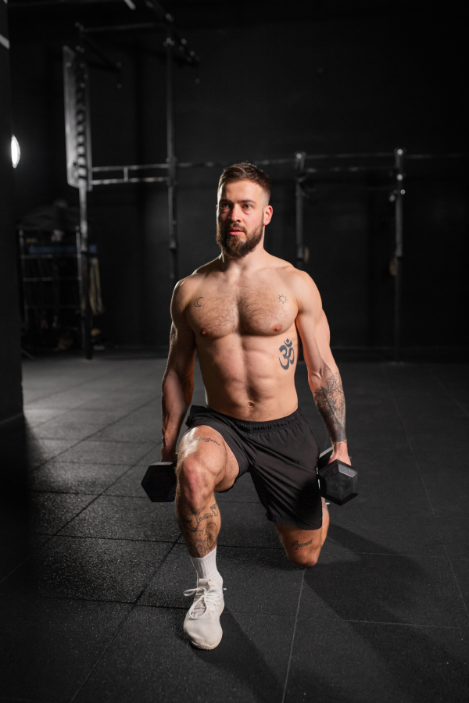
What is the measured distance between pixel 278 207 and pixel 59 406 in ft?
14.4

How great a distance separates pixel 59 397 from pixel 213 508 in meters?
3.66

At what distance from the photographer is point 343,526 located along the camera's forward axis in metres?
2.31

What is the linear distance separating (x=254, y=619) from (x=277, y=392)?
69cm

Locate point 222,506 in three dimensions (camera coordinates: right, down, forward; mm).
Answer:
(-54, 685, 2547)

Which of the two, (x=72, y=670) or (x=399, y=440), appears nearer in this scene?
(x=72, y=670)

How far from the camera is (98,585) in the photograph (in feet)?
6.05

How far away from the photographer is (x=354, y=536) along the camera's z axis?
2.21m

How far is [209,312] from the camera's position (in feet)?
6.11

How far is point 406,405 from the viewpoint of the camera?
14.6ft

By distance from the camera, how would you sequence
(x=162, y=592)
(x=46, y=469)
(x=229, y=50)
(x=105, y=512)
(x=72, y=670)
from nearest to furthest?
(x=72, y=670) → (x=162, y=592) → (x=105, y=512) → (x=46, y=469) → (x=229, y=50)

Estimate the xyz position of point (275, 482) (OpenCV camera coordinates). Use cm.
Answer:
(13, 42, 185)

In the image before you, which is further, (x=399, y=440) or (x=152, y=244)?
(x=152, y=244)

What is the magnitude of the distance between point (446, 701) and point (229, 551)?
0.93 m

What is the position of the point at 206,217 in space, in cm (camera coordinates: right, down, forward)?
(-38, -185, 795)

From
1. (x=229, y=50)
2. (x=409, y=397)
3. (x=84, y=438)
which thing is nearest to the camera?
(x=84, y=438)

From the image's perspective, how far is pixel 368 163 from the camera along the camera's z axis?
7.58m

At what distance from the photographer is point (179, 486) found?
1.60 meters

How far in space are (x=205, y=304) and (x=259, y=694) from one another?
1102mm

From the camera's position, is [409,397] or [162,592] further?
[409,397]

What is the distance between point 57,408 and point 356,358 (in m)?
3.80

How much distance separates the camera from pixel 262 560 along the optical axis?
6.57 ft

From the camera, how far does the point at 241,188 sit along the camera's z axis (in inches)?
70.9
